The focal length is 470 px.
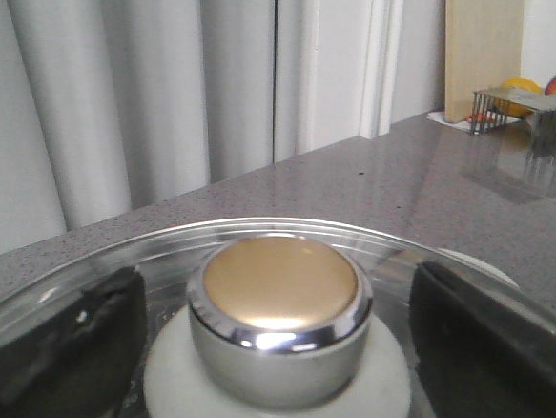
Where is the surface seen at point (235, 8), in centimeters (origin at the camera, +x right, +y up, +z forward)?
(-5.4, 25.1, 57.8)

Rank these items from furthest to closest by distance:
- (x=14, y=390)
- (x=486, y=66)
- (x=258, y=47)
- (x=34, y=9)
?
(x=486, y=66), (x=258, y=47), (x=34, y=9), (x=14, y=390)

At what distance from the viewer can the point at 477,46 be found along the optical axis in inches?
34.30

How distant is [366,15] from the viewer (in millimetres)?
711

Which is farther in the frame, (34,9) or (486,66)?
(486,66)

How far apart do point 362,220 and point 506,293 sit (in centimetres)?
34.4

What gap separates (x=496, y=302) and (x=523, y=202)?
562 millimetres

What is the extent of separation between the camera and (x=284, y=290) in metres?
0.10

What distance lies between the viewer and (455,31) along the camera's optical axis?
812mm

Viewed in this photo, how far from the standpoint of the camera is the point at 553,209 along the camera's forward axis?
0.58 metres

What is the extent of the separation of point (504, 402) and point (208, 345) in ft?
0.18

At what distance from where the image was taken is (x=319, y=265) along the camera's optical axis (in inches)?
4.29

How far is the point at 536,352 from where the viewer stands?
2.95 inches

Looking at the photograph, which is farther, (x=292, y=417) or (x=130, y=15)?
(x=130, y=15)

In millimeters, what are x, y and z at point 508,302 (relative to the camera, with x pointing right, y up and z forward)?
(90, -36, 188)

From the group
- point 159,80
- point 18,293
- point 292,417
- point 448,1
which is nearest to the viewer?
point 292,417

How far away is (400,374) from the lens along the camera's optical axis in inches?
4.62

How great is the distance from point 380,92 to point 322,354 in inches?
28.86

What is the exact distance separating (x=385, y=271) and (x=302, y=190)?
0.37 metres

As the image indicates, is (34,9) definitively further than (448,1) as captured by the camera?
No

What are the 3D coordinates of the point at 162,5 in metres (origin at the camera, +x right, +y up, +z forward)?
(-0.126, 0.222, 0.505)

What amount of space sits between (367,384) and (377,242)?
134 mm

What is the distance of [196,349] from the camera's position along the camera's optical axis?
10.7cm
